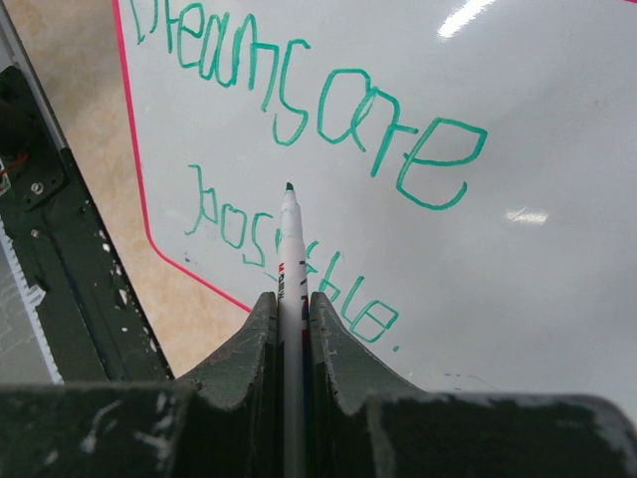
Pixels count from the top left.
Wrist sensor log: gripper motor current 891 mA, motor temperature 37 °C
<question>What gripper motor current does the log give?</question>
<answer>891 mA</answer>
<question>From pixel (143, 174), how far is the white marker at pixel (291, 270), in centimeters? Roughly is fine.</question>
<answer>27</answer>
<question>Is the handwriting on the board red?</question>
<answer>No, it's green.</answer>
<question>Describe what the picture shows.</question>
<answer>A gripper holds a white pen with a dark tip over a pink-edged whiteboard that has green handwriting on it, with black hardware off to the left.</answer>
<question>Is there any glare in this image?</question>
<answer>Yes, a few bright reflections show up on the glossy white surface.</answer>
<question>Depth reading at the white marker at pixel (291, 270), in centimeters? Roughly is fine.</question>
<answer>15</answer>
